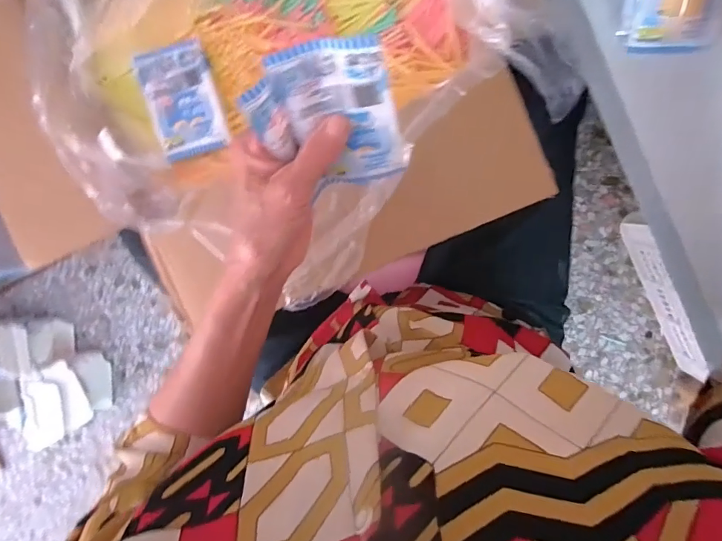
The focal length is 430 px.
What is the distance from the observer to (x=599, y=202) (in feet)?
3.288

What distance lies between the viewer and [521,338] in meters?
0.419

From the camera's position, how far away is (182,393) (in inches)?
12.88

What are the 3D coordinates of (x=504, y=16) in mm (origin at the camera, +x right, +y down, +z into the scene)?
(122, -215, 357)

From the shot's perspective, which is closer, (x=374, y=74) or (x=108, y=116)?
(x=374, y=74)

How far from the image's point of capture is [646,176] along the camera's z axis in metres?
0.395

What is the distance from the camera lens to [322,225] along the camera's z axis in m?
0.396

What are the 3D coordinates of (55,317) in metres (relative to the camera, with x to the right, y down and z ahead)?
(-0.888, 0.136, 1.274)

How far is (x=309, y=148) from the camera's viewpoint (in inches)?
10.34

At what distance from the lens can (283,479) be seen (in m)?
0.246

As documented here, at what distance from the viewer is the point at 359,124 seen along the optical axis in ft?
0.853

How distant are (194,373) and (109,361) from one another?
1.086m

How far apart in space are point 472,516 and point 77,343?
51.23 inches

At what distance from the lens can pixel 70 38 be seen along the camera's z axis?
0.380 m

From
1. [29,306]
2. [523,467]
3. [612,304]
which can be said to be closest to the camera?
[523,467]

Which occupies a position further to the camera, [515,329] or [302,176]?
[515,329]

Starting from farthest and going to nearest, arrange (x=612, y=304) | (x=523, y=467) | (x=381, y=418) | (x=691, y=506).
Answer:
1. (x=612, y=304)
2. (x=381, y=418)
3. (x=523, y=467)
4. (x=691, y=506)

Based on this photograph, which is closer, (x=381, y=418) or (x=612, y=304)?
(x=381, y=418)

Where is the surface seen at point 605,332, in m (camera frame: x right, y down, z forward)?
(0.615, 0.157, 1.065)

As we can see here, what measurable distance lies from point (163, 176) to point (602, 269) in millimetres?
992

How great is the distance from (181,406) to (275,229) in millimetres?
163

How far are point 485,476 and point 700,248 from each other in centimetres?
31.4

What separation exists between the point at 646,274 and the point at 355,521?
3.413 ft
